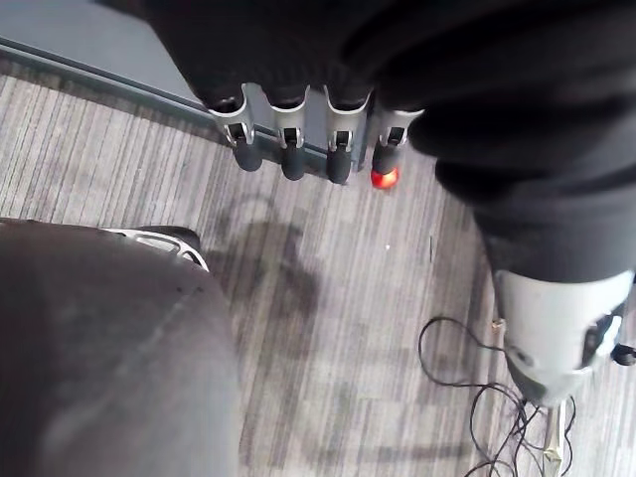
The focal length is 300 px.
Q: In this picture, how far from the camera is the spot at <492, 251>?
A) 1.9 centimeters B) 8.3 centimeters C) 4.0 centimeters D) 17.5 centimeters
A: B) 8.3 centimeters
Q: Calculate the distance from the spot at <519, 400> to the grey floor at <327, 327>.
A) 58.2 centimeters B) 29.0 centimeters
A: A) 58.2 centimeters
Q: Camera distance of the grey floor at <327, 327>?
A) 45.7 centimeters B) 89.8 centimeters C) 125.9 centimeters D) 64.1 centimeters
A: D) 64.1 centimeters
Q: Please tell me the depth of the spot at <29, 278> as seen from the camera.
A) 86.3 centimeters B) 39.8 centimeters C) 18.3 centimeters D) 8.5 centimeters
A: D) 8.5 centimeters
